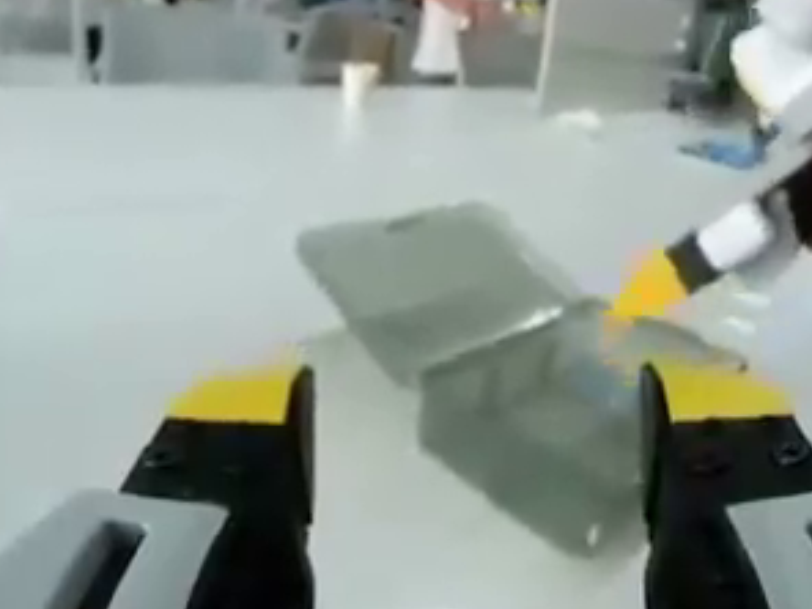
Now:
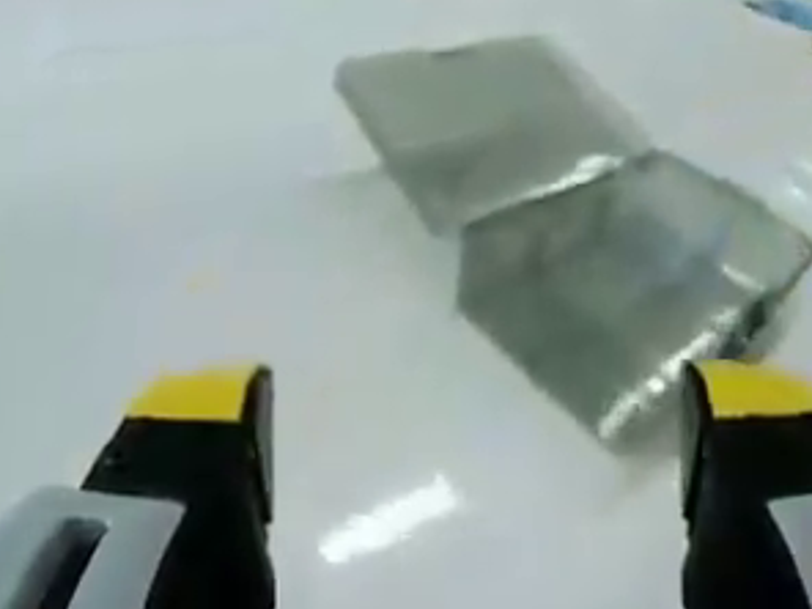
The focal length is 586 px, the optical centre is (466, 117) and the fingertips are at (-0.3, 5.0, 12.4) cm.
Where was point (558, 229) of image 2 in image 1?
[510, 374]
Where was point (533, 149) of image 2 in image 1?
[481, 302]
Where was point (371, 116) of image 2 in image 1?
[330, 280]
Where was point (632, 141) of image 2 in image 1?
[571, 291]
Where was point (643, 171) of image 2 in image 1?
[584, 316]
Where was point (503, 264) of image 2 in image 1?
[462, 407]
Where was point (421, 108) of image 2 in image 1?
[376, 272]
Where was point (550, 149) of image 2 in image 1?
[496, 302]
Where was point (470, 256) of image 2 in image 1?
[430, 400]
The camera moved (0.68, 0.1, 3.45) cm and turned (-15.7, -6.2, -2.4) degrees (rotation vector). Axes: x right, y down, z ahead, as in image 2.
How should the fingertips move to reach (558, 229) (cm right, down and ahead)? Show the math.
In image 1: (510, 374)
Lens distortion: too large to triangulate
Estimated depth ≈ 29.6 cm
Right of the camera ≈ 4.7 cm
Down from the camera ≈ 5.8 cm
Offset = (right, down, depth) - fingertips = (4.7, 5.8, 29.6) - (-0.3, 5.0, 12.4) = (5.0, 0.8, 17.2) cm
If I closed now, would that point be between the fingertips? no
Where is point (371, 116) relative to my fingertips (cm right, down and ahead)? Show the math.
In image 1: (330, 280)
Lens distortion: too large to triangulate
Estimated depth ≈ 29.5 cm
Right of the camera = (x - centre x) * depth / focal length = (371 - 466) * 29.5 / 586 = -4.8 cm
Down from the camera = (y - centre y) * depth / focal length = (116 - 117) * 29.5 / 586 = -0.1 cm
Offset = (right, down, depth) - fingertips = (-4.8, -0.1, 29.5) - (-0.3, 5.0, 12.4) = (-4.5, -5.1, 17.1) cm
If I closed now, would that point be between the fingertips? no
